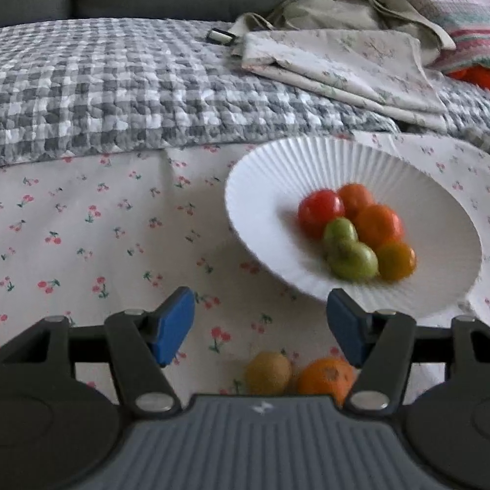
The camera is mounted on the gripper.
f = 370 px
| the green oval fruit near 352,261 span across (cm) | 3.4 |
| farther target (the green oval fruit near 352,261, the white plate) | white plate |
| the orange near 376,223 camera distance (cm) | 26.1 |
